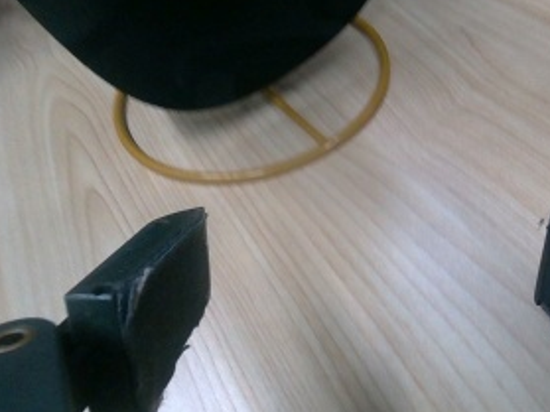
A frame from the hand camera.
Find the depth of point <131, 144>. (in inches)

9

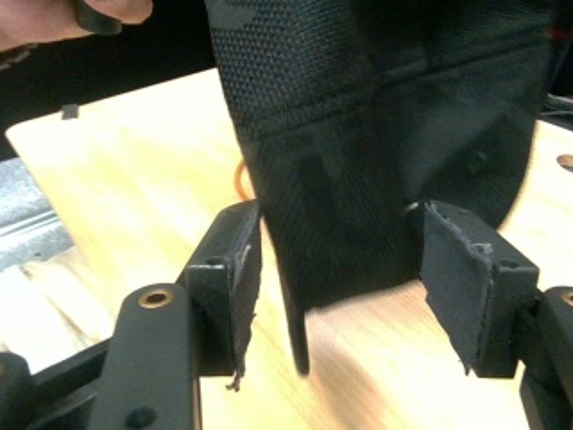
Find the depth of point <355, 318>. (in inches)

12

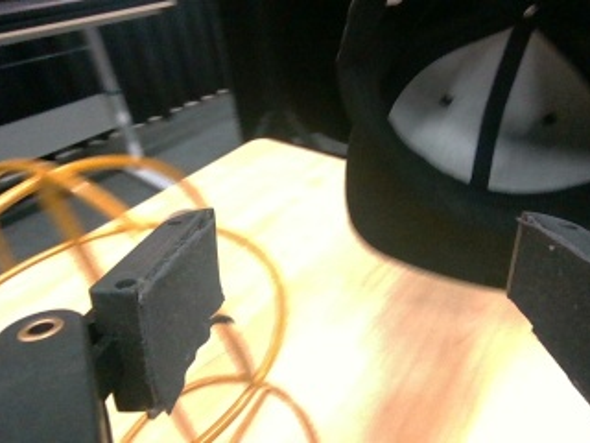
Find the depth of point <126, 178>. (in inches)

77

